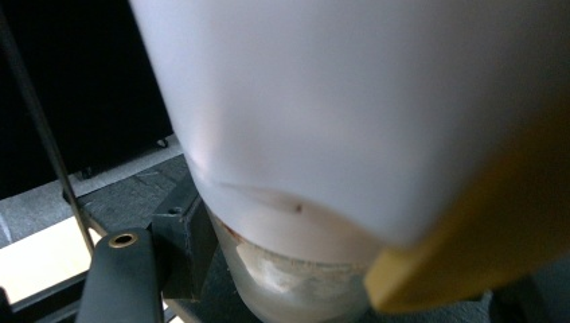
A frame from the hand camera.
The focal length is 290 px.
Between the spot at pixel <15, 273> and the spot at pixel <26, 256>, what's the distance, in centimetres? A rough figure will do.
3
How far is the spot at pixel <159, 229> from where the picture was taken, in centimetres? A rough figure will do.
8
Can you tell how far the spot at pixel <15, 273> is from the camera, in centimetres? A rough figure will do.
35
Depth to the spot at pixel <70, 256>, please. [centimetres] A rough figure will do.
37
